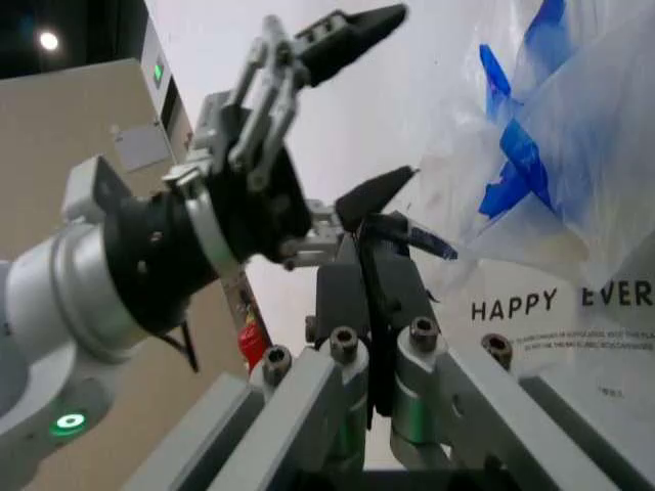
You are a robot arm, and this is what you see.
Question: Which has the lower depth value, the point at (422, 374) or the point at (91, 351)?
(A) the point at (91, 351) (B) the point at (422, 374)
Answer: B

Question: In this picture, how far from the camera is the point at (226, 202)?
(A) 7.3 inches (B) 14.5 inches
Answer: A

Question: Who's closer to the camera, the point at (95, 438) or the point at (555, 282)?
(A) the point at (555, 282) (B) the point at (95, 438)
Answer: A

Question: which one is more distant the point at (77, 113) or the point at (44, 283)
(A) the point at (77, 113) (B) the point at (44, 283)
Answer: A

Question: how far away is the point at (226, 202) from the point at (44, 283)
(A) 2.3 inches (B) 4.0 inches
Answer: B

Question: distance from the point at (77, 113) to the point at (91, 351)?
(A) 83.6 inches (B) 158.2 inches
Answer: A

